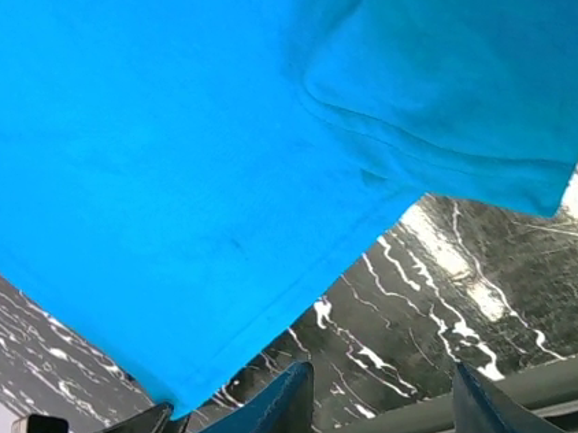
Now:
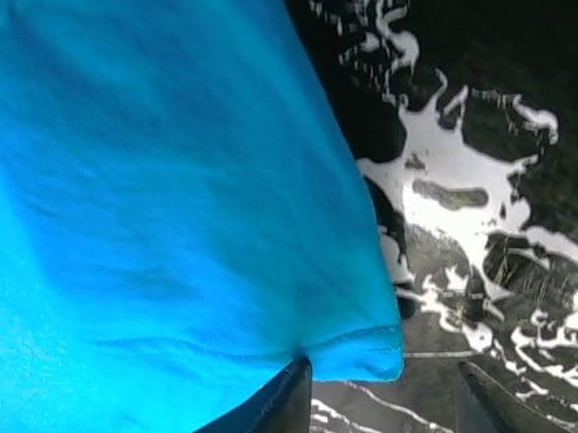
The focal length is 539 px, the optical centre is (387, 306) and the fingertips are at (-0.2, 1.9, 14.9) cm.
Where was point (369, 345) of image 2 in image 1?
[542, 177]
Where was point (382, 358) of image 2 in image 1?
[548, 192]
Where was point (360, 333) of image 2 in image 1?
[542, 163]
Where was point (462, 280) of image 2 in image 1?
out of view
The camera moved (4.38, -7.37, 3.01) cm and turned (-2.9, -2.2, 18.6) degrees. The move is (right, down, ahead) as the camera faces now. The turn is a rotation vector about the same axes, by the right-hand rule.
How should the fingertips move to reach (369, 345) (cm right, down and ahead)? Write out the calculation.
Match in image 1: (542, 177)
Lens distortion: small
Without the rotation = (542, 177) rotated by (2.9, 2.2, -18.6) degrees = (512, 99)
Disparity in y = 99 - 345 = -246 px
Pixels from centre = 99 - 306 = -207 px
Depth = (focal length * move down - pixels from centre * move ahead) / disparity = (539 * (-7.37) - (-207) * 3.01) / (-246) = (-3972.43 - (-623.07)) / (-246) = -3349.36 / (-246) = 13.6 cm
Right of the camera = (x - centre x) * depth / focal length = (369 - 387) * 13.6 / 539 = -0.5 cm
Down from the camera = (y - centre y) * depth / focal length = (345 - 306) * 13.6 / 539 = 1.0 cm
From the fingertips = (right, down, depth) - fingertips = (-0.5, 1.0, 13.6) - (-0.2, 1.9, 14.9) = (-0.3, -0.9, -1.3) cm
Would the fingertips close on that exact spot? maybe
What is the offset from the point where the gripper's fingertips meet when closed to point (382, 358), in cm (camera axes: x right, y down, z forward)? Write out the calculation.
Match in image 1: (548, 192)
Lens distortion: small
Without the rotation = (548, 192) rotated by (2.9, 2.2, -18.6) degrees = (522, 112)
Disparity in y = 112 - 358 = -246 px
Pixels from centre = 112 - 306 = -194 px
Depth = (focal length * move down - pixels from centre * move ahead) / disparity = (539 * (-7.37) - (-194) * 3.01) / (-246) = (-3972.43 - (-583.94)) / (-246) = -3388.49 / (-246) = 13.8 cm
Right of the camera = (x - centre x) * depth / focal length = (382 - 387) * 13.8 / 539 = -0.1 cm
Down from the camera = (y - centre y) * depth / focal length = (358 - 306) * 13.8 / 539 = 1.3 cm
From the fingertips = (right, down, depth) - fingertips = (-0.1, 1.3, 13.8) - (-0.2, 1.9, 14.9) = (0.1, -0.6, -1.1) cm
Would the fingertips close on that exact spot? maybe
